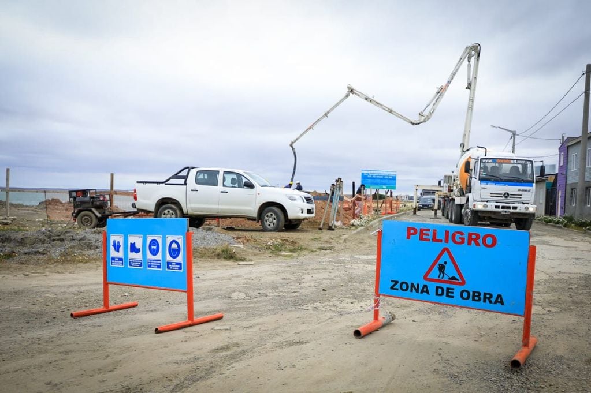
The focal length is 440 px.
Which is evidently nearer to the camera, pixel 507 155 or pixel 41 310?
pixel 41 310

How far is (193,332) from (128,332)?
72 centimetres

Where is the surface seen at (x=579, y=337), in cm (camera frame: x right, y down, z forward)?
(302, 151, 473)

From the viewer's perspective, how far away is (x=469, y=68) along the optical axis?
2638 centimetres

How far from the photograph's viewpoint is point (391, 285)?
4.94 metres

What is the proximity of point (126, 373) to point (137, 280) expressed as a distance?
2.02m

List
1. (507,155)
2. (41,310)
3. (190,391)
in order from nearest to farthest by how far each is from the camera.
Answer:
(190,391), (41,310), (507,155)

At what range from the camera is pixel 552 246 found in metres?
13.7

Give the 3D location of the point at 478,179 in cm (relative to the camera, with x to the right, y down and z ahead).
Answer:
(728, -69, 1770)

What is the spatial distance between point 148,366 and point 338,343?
1819mm

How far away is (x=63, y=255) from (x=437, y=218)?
75.4 ft

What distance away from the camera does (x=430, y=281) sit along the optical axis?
4.71m

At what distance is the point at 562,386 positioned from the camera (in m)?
3.56

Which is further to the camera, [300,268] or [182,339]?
[300,268]

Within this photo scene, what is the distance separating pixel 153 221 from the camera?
18.2 feet

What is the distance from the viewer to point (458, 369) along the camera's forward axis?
12.6ft

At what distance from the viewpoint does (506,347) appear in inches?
175

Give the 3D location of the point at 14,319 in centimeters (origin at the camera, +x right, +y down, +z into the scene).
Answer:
(-350, 153, 552)

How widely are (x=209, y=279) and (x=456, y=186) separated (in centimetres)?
1864

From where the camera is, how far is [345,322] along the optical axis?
5.24 metres

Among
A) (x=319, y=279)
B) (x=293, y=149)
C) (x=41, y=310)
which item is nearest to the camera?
(x=41, y=310)

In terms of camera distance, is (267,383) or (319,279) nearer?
(267,383)

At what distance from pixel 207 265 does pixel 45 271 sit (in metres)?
3.16
